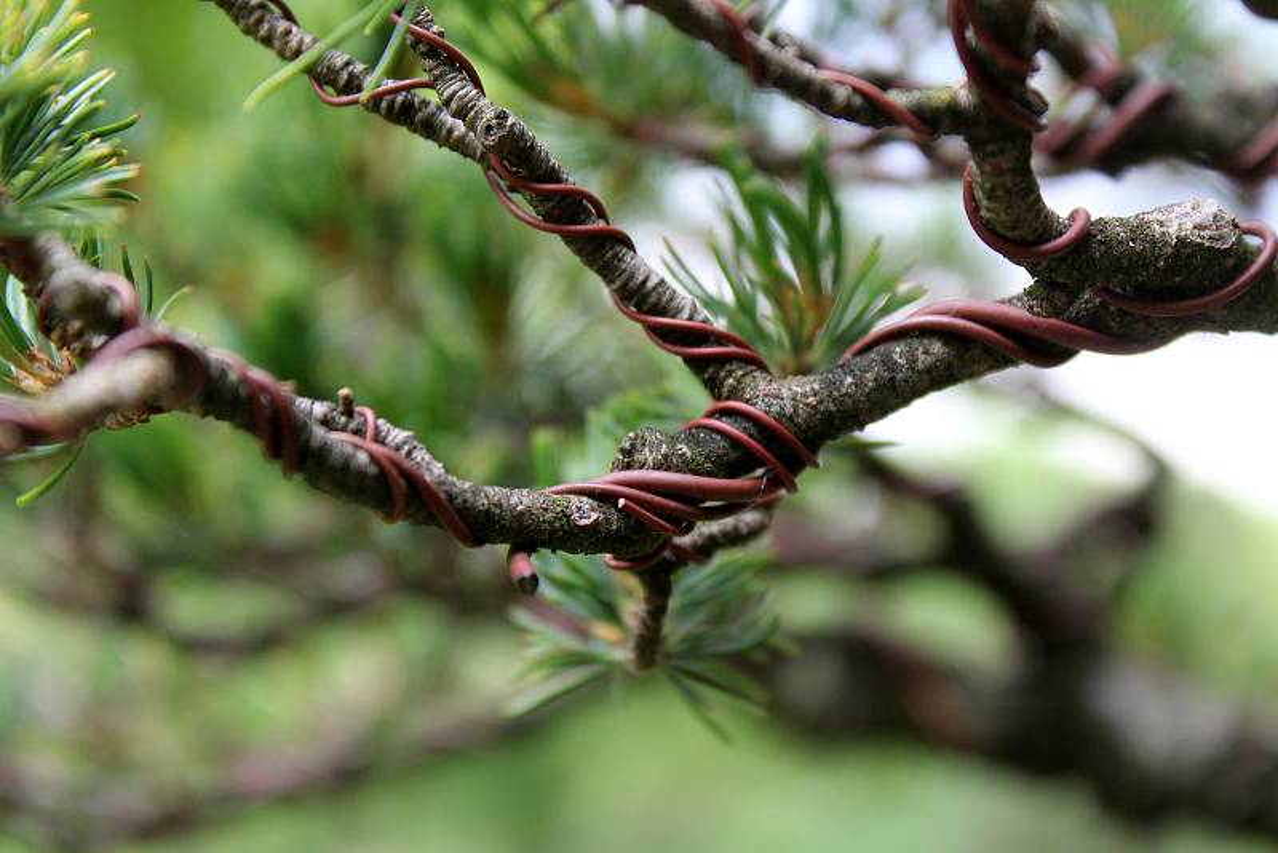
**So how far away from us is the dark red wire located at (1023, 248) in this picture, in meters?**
0.214 meters

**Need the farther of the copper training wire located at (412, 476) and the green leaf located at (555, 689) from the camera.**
the green leaf

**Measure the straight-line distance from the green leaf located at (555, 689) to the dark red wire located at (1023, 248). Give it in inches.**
4.1 inches

